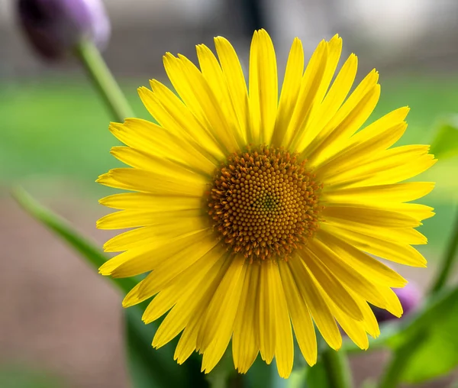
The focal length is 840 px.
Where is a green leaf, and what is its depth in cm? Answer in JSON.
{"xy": [69, 234], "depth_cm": 19.4}
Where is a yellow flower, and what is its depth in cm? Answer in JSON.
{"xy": [262, 204], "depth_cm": 16.9}
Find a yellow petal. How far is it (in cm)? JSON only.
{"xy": [282, 328], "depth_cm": 15.9}
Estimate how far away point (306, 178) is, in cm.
16.9
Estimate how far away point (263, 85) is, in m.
0.157
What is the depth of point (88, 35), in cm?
20.7
